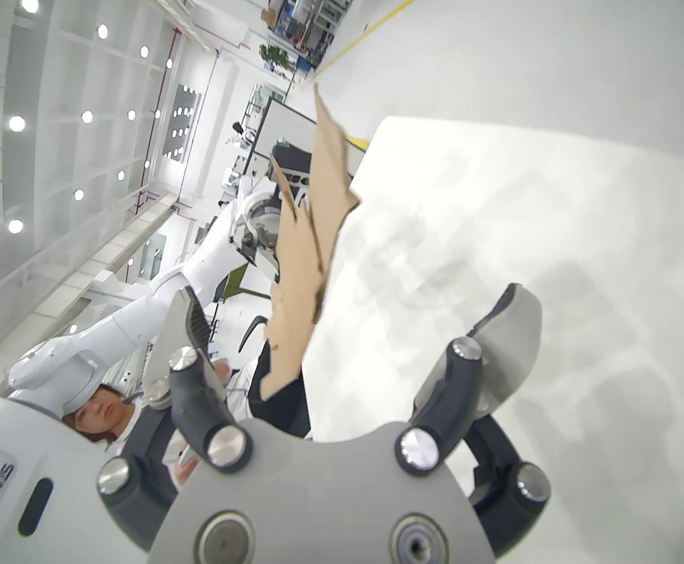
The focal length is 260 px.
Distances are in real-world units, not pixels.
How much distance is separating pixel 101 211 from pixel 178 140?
2122 mm

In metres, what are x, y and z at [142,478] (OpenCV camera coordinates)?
(-0.049, 0.053, 0.056)

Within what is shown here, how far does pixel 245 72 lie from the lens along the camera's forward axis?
195.15 inches

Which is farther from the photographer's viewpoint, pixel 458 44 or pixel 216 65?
pixel 216 65

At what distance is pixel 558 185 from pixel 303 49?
5.221m

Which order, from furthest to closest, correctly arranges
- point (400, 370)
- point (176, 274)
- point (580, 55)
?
point (580, 55) > point (176, 274) > point (400, 370)

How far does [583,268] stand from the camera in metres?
0.191

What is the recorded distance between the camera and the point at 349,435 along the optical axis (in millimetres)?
397

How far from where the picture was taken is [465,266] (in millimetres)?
295

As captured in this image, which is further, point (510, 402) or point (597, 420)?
point (510, 402)

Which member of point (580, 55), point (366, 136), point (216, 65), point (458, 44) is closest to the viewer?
point (580, 55)

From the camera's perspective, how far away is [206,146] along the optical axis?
5275 millimetres

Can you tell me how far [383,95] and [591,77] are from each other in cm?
138.2

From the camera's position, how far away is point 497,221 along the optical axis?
0.272 metres

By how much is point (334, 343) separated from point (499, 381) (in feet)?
1.529

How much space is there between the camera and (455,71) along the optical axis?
116.3 centimetres

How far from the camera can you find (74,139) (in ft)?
11.857

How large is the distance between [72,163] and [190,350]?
5892 mm

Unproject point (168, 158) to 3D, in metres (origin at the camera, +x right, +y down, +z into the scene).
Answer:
(-3.775, -2.342, 5.330)

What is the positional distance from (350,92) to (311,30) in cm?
245.8

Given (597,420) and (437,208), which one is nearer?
(597,420)

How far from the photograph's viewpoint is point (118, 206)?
194.88 inches

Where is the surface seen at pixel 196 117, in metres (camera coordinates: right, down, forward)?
(-3.072, -3.151, 5.186)
